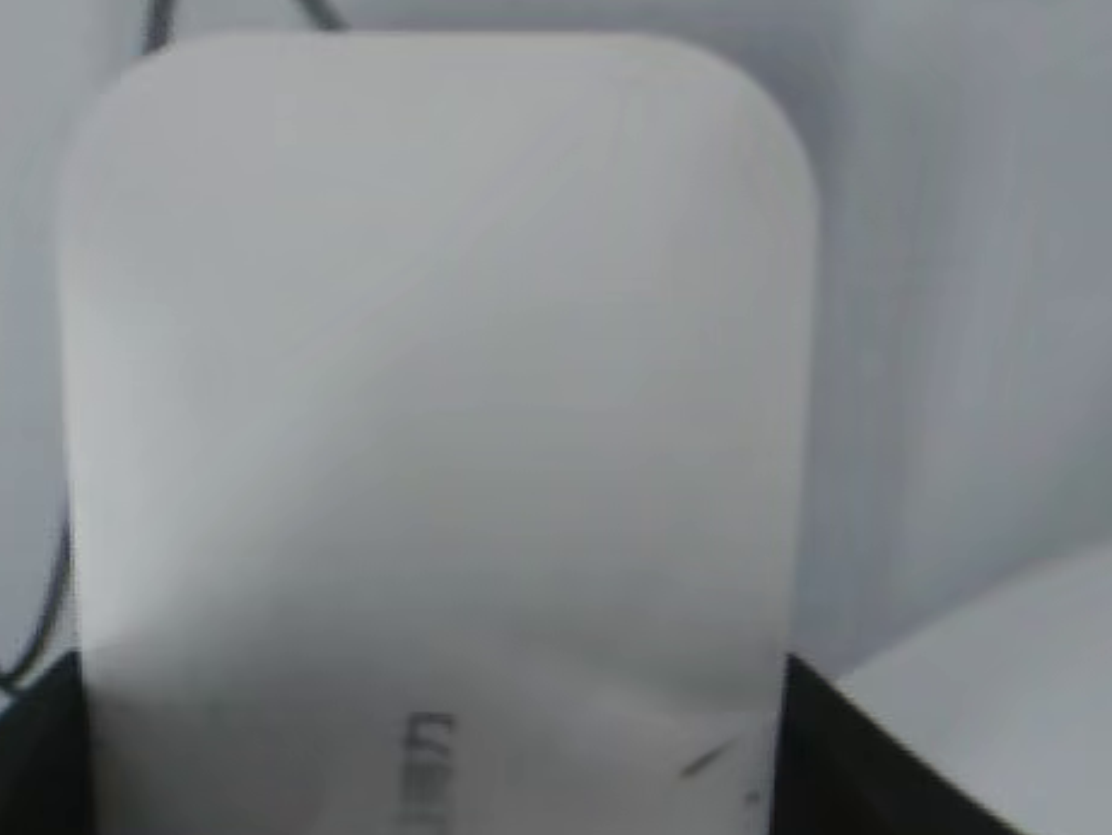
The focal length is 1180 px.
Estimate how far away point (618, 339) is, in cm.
9.9
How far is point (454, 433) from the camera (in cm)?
10.2
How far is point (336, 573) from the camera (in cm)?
10.5
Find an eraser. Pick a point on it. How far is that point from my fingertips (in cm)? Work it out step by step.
Where the fingertips would meet: at (423, 722), depth ~ 12.1 cm
Eraser: at (430, 474), depth ~ 10.3 cm
Ahead = object depth - fingertip depth = 10.3 - 12.1 = -1.8 cm
Right of the fingertips ~ 0.1 cm
Down from the fingertips ~ -2.5 cm
Straight-line distance = sqrt(ahead**2 + right**2 + down**2) = sqrt((-1.8)**2 + 0.1**2 + (-2.5)**2) = 3.1 cm
